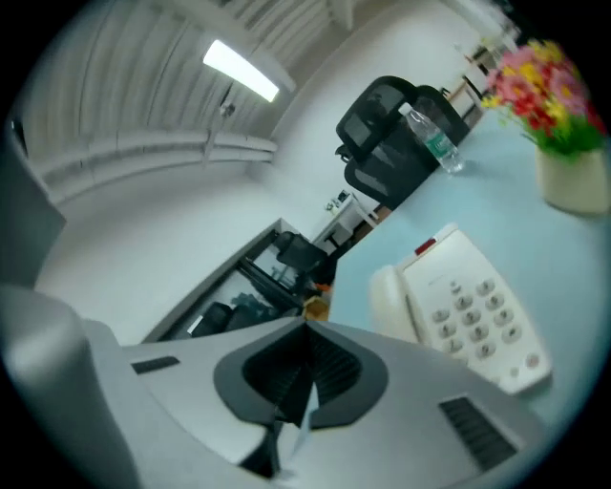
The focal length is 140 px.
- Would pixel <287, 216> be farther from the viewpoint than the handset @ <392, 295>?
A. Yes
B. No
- A
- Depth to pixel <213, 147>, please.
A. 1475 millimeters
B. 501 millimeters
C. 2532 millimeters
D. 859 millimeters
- A
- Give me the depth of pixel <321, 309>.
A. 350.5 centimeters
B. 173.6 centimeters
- B
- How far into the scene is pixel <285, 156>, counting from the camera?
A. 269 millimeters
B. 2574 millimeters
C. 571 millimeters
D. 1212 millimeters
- B
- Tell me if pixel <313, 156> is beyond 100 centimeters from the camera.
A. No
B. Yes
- B
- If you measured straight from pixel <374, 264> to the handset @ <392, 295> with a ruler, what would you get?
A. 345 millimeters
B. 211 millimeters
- B
